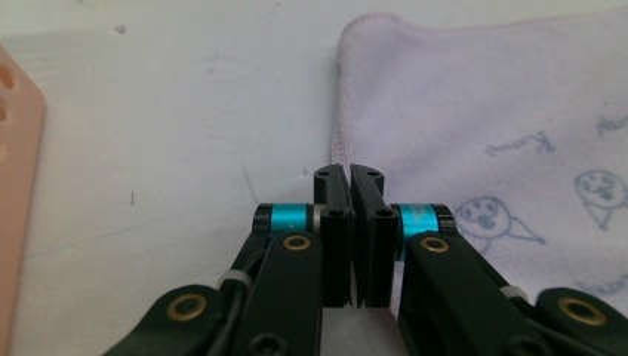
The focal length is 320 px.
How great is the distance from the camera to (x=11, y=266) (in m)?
0.099

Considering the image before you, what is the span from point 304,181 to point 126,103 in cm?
8.8

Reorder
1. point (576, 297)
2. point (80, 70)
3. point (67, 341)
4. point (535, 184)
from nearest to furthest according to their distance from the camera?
point (576, 297), point (67, 341), point (535, 184), point (80, 70)

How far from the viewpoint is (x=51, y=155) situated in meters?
0.127

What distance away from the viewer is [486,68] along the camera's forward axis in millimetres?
167

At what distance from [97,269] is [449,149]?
0.134 m

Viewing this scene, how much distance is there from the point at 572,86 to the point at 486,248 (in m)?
0.122

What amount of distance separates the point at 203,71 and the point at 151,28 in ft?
0.146

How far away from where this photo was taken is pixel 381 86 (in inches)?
5.95

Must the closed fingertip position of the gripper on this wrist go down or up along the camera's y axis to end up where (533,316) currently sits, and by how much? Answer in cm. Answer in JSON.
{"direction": "down", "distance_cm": 1.7}

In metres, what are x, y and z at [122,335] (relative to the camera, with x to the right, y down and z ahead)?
(-0.059, 0.048, 0.097)

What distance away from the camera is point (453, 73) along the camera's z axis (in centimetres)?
16.4

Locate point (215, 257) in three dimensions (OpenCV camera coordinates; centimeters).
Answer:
(-3.4, 2.7, 11.1)

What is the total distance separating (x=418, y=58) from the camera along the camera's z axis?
0.547 ft

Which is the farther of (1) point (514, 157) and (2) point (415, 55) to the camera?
(2) point (415, 55)

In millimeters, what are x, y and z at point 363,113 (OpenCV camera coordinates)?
(21, -27, 136)

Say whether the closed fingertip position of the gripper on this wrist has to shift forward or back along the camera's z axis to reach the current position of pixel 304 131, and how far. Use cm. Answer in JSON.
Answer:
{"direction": "forward", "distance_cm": 2.7}

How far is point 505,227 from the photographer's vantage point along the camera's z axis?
0.105m

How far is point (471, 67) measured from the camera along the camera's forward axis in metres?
0.167

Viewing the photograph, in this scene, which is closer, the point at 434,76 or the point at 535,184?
the point at 535,184

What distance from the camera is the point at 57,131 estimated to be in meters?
0.132

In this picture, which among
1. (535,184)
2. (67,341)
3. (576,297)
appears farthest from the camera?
(535,184)

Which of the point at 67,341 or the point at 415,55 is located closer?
the point at 67,341

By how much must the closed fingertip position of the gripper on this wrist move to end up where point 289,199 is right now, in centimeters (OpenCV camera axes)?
(-1.9, 0.1, 1.0)

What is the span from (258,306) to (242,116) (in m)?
0.103

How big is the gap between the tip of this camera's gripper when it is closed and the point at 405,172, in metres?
0.025

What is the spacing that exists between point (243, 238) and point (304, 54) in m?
0.101
